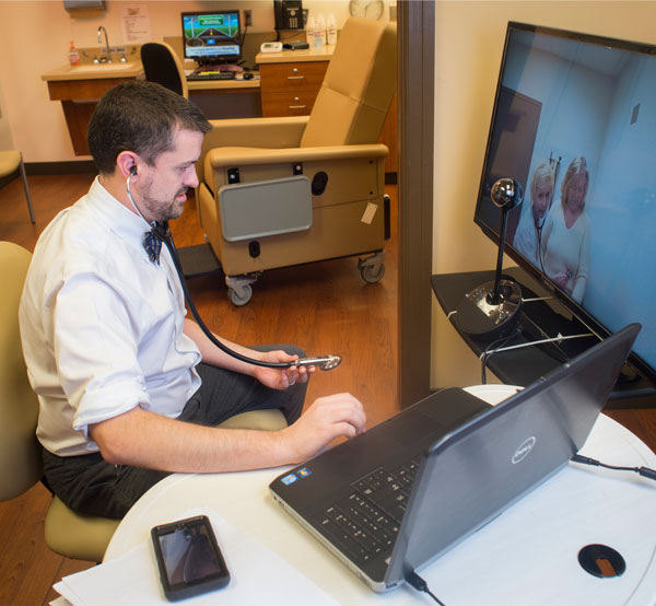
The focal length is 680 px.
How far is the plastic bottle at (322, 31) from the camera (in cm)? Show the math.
Opposite edges: (320, 13), (321, 46)
Physical size across the line of sight: about 21.2 cm
Size in pixels = sqrt((321 - 320)^2 + (46 - 13)^2) = 33 px
Depth = focal length * physical size / size in pixels = 680 * 21.2 / 33 = 436.8 cm
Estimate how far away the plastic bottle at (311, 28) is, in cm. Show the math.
Opposite edges: (310, 14), (310, 47)
Physical size across the line of sight: about 21.4 cm
Size in pixels = 47 - 14 = 33 px
Depth = focal length * physical size / size in pixels = 680 * 21.4 / 33 = 441.0 cm
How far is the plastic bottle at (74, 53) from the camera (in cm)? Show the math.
Opposite edges: (73, 41), (72, 66)
Physical size across the line of sight: about 17.1 cm
Size in pixels = sqrt((73 - 72)^2 + (66 - 41)^2) = 25 px
Depth = focal length * physical size / size in pixels = 680 * 17.1 / 25 = 465.1 cm
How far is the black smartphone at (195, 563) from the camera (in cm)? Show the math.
Opposite edges: (180, 520), (199, 596)
Physical size across the line of sight: about 9.0 cm
Size in pixels = sqrt((199 - 180)^2 + (596 - 520)^2) = 78 px
Depth = focal length * physical size / size in pixels = 680 * 9.0 / 78 = 78.5 cm
